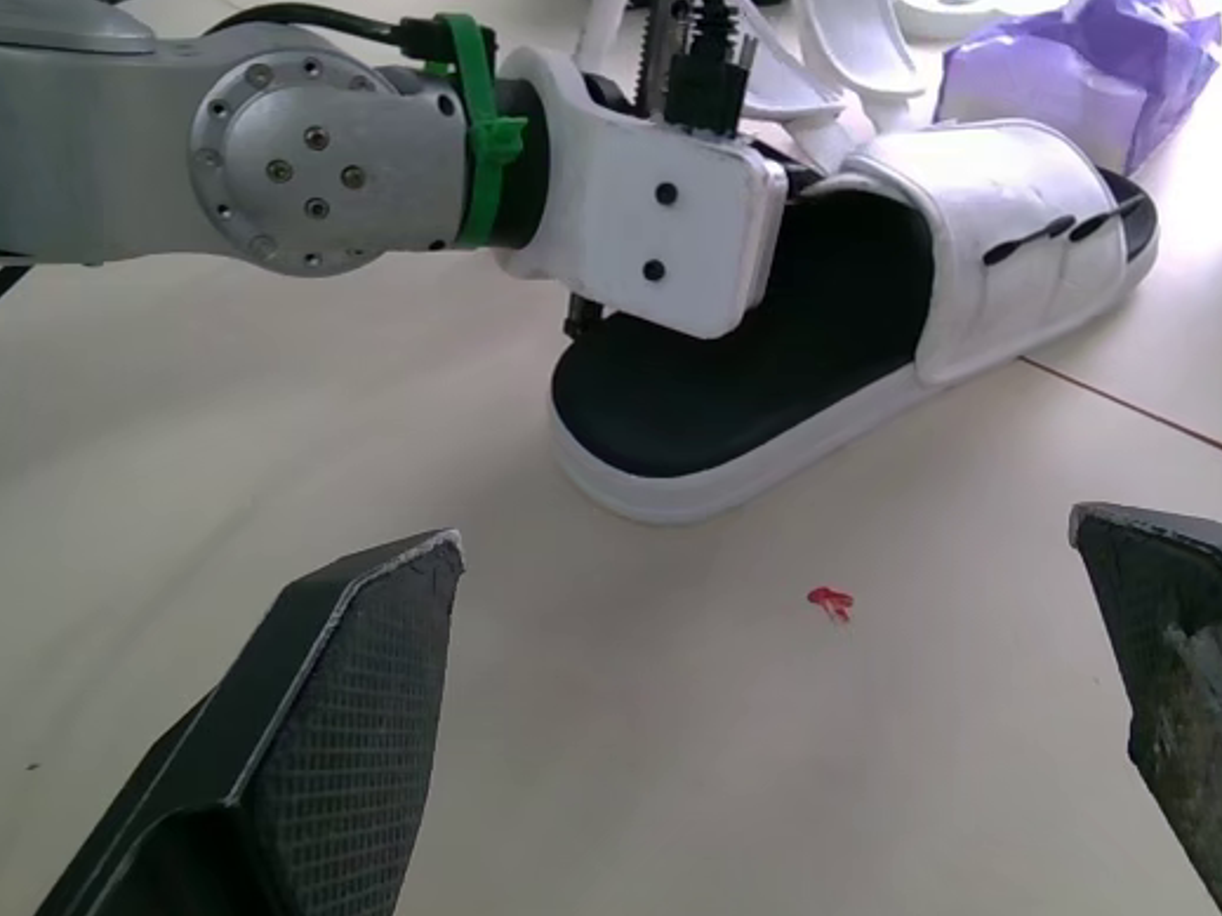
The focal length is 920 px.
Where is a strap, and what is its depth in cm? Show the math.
Pixel: (495, 137)
Endpoints: (479, 26), (494, 226)
Apparent size = √((494 - 479)² + (226 - 26)²) = 201 px
Real size ≈ 4.9 cm
Distance = focal length × real size / apparent size = 920 × 4.9 / 201 = 22.4 cm
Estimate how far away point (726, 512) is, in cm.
27.5
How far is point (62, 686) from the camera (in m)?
0.25
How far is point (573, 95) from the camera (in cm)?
23.4
